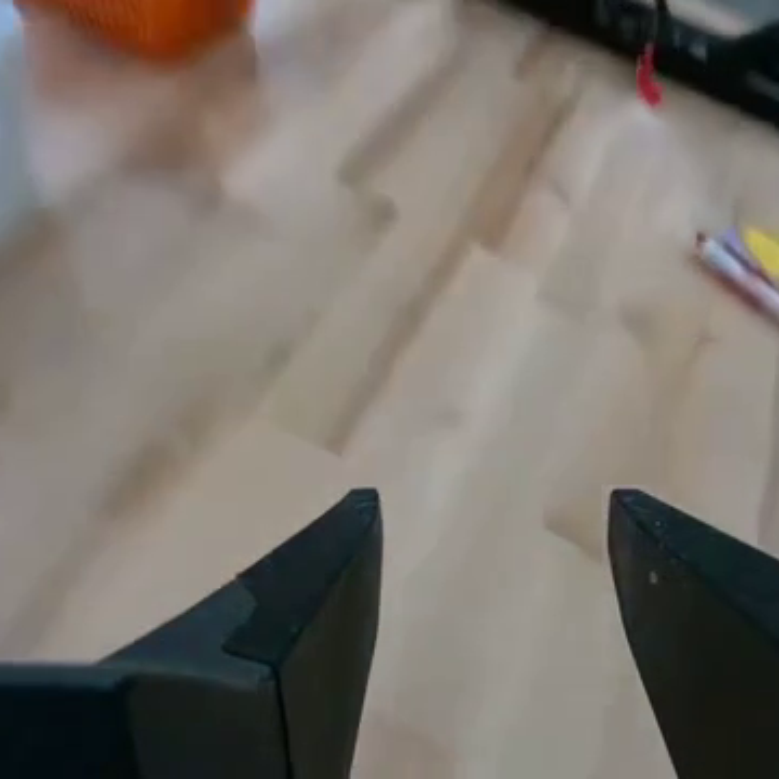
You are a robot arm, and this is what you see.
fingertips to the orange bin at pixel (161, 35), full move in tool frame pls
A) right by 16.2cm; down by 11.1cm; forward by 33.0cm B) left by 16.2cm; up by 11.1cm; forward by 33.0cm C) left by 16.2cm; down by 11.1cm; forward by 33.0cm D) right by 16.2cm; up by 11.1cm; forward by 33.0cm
B)

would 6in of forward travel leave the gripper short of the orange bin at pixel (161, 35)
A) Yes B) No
A)

